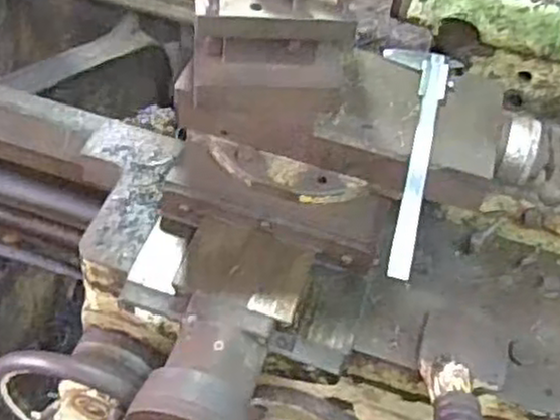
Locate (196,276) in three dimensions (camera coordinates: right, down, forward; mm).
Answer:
(-80, 62, 718)

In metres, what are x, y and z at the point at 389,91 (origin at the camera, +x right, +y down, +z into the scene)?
(0.111, -0.120, 0.730)

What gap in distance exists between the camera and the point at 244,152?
0.727 metres

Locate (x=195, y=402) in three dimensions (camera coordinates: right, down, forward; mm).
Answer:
(-68, 152, 611)

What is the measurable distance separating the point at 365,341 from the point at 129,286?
228mm

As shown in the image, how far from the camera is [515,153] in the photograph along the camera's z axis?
696mm

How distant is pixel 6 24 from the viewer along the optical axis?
111.0cm

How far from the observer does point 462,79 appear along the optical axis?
75.0 centimetres

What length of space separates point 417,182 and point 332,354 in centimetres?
17.6

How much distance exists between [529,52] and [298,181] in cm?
28.4

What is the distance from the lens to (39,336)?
4.734 feet

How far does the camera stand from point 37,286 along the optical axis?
1422 mm

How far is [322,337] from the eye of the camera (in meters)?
0.698

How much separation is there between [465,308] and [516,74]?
26.6 cm

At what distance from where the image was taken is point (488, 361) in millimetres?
685

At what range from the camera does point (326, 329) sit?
2.302 ft

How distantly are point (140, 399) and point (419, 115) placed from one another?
0.362 metres

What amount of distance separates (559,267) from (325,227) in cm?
24.6
